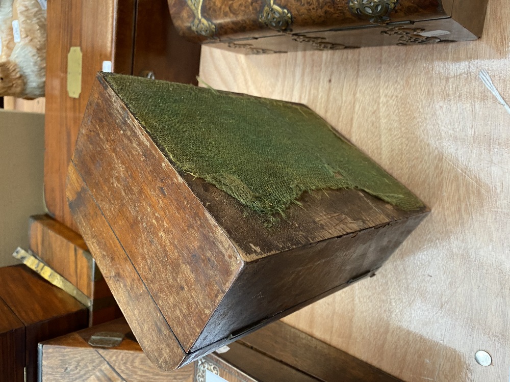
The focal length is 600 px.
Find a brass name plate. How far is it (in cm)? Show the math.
Location: (74, 72)
Endpoints: (74, 46), (74, 98)
Size in pixels = 98 − 46 = 52 px
Physical size ≈ 5.7 cm
Depth = focal length × physical size ÷ size in pixels = 600 × 5.7 ÷ 52 = 65.8 cm
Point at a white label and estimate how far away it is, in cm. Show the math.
Location: (434, 33)
Endpoints: (421, 34), (449, 32)
Size in pixels = √((449 − 421)² + (34 − 32)²) = 28 px
Physical size ≈ 2.5 cm
Depth = focal length × physical size ÷ size in pixels = 600 × 2.5 ÷ 28 = 53.6 cm
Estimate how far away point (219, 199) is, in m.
0.380
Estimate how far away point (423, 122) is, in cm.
58.5
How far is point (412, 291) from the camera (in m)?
0.598
